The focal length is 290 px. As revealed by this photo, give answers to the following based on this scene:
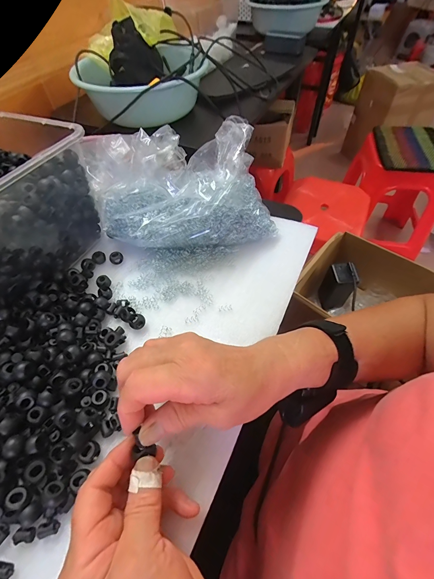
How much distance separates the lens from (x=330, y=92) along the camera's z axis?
7.266 ft

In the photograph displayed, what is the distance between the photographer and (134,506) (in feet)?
0.620

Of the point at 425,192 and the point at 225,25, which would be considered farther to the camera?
the point at 425,192

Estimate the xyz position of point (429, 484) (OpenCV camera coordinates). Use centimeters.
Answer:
(13.5, 12.4, 18.1)

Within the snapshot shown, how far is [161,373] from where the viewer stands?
0.637ft

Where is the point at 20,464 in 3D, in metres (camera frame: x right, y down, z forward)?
(-0.163, 0.145, 0.237)

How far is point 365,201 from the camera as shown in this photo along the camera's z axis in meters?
0.922

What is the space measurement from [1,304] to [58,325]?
72mm

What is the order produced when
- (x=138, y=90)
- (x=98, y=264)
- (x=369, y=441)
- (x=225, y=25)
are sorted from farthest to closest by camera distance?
(x=225, y=25), (x=138, y=90), (x=98, y=264), (x=369, y=441)

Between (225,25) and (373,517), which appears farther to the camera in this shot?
(225,25)

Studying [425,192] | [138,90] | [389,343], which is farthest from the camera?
[425,192]

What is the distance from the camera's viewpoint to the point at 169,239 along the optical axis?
0.363 metres

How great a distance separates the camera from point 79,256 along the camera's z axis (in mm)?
398

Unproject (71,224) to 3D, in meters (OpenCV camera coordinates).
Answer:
(-0.185, -0.083, 0.361)

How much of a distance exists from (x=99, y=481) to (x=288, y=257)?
0.317 m

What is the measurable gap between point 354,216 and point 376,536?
0.881 m

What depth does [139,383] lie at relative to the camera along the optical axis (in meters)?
0.192

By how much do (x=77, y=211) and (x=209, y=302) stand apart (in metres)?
0.205

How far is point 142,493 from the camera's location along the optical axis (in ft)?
0.640

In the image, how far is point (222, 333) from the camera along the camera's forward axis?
32.2cm

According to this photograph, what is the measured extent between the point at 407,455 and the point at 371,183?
3.789 feet

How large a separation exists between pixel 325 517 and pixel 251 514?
167 millimetres

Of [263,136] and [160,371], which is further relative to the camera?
[263,136]
